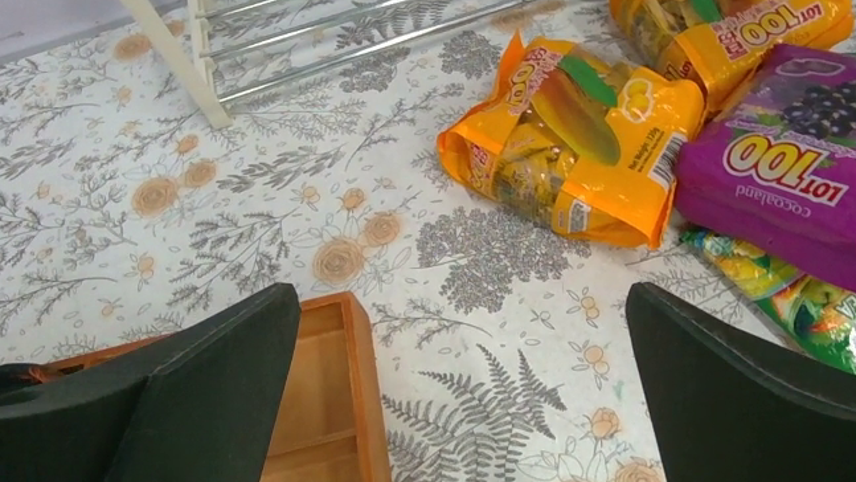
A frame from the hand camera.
Should you shift left or right to be lined up with the purple candy bag at (823, 170)?
Answer:
right
How much further along its pointing direction must the tool tip go to reach the level of the orange bag at (562, 147) in mm?
Answer:
201
Need to know: does aligning with the orange bag at (562, 147) require a leftward move of the jaws?
Answer:
no
How much approach distance remains between the fingertips and the purple candy bag at (823, 170) in mm?
Answer:
143
